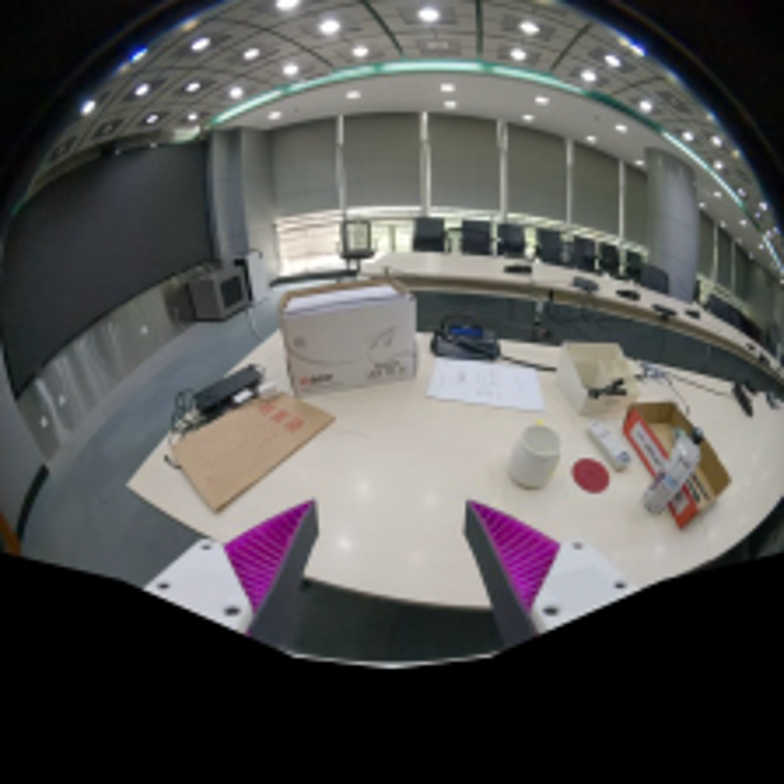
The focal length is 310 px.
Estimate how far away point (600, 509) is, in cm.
43.5
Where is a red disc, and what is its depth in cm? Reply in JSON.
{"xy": [589, 474], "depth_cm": 50.4}
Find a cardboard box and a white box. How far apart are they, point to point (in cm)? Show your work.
Cardboard box: pixel (362, 334), depth ≈ 69.9 cm
White box: pixel (582, 365), depth ≈ 69.0 cm
Gap in the image plane ≈ 57.2 cm
Depth gap = 69.9 - 69.0 = 0.9 cm
Straight-line distance = √(gap in the image plane² + depth gap²) = √(57.2² + 0.9²) = 57.2 cm
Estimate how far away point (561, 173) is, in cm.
374.9
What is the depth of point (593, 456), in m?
0.544
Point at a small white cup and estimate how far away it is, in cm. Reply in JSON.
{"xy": [544, 442], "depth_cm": 51.8}
